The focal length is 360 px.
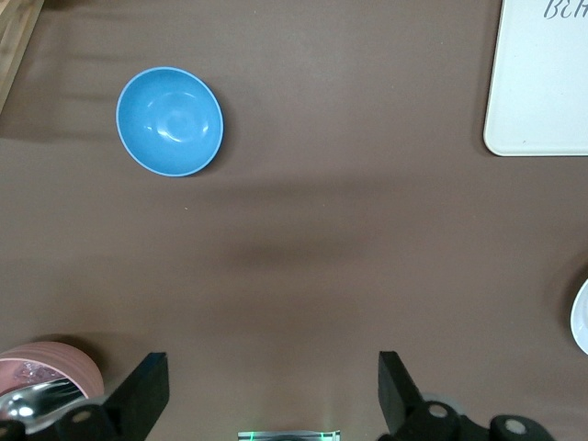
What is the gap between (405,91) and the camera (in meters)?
0.49

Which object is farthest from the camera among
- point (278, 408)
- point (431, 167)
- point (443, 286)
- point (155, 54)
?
point (278, 408)

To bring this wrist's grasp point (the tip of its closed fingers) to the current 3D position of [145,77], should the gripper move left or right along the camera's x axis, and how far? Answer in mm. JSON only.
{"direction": "left", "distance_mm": 179}

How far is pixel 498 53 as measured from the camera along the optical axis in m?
0.48

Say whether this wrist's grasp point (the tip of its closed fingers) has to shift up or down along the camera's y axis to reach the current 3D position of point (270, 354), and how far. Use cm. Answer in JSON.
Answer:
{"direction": "down", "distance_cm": 16.3}

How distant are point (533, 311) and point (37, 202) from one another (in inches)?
32.14

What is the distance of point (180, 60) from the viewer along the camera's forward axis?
478 millimetres

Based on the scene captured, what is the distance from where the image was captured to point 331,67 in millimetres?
483

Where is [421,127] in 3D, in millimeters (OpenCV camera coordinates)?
(178, -139, 507)

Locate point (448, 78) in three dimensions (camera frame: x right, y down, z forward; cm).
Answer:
(21.0, -20.2, 48.9)

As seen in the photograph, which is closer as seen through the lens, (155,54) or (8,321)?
(155,54)

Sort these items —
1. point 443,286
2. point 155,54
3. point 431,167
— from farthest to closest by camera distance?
point 443,286
point 431,167
point 155,54

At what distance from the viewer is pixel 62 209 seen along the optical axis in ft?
1.76

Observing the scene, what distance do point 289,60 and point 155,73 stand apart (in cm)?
17.4

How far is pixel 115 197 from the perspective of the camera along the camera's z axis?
533 mm

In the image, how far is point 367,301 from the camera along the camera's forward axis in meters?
0.59

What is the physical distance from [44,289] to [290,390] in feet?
1.48

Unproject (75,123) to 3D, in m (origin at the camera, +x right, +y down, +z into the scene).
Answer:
(-0.314, -0.143, 0.501)

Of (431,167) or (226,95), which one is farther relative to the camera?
(431,167)

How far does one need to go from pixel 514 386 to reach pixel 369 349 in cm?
28.2

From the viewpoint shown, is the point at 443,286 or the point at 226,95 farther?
the point at 443,286

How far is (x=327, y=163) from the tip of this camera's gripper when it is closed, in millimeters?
392

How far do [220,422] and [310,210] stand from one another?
43.8 cm

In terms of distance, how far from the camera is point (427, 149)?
517 mm

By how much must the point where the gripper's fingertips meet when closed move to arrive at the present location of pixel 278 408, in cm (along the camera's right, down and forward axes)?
(-2.3, 27.6, 48.7)

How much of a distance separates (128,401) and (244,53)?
0.46 metres

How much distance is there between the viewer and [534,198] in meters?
0.54
